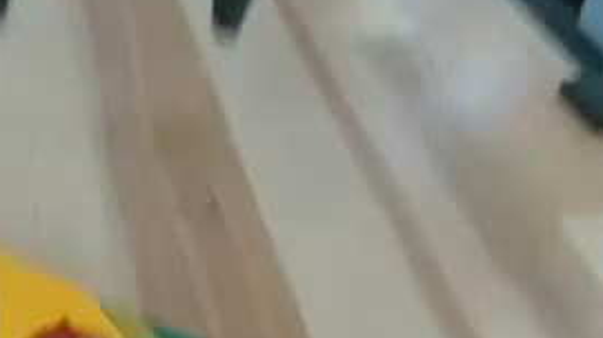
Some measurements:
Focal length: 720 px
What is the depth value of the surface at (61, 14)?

265 mm

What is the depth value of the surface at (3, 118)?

220 mm

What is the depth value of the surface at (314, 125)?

236 mm

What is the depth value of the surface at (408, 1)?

302 mm

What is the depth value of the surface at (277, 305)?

180 mm

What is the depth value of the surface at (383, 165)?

226 mm

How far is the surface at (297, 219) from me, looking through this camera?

204 mm

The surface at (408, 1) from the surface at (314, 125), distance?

94 mm

